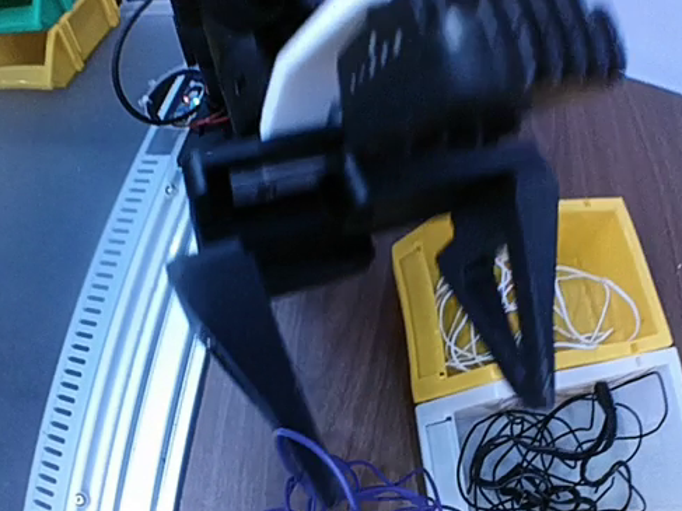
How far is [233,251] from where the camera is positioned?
11.3 cm

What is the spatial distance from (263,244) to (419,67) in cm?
8.7

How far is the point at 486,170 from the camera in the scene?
5.25 inches

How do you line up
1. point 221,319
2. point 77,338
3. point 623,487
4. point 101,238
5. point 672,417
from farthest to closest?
point 101,238
point 77,338
point 623,487
point 672,417
point 221,319

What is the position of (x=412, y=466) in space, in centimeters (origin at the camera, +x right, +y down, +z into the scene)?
(5.0, 14.7, 30.7)

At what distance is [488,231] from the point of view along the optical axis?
6.05 inches

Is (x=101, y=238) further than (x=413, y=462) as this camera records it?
Yes

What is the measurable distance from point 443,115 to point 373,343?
29.3cm

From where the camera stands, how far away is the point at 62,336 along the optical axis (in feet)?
1.142

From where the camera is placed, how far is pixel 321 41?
3.58 inches

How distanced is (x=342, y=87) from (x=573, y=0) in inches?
1.88

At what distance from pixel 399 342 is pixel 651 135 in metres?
0.393

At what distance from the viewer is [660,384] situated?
265 millimetres

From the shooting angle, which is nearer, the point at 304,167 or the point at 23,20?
the point at 304,167

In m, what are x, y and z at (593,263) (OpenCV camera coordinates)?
(0.202, 0.005, 0.346)

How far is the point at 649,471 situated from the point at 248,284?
0.322 m

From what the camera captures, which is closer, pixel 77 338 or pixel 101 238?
pixel 77 338

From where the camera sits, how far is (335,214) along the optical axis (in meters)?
0.137

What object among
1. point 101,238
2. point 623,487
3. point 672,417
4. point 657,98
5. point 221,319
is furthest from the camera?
point 657,98

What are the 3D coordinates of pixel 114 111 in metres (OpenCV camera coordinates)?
(-0.247, -0.160, 0.464)

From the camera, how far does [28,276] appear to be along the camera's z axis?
1.224ft

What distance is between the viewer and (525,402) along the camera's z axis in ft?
0.479

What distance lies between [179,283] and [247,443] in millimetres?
243
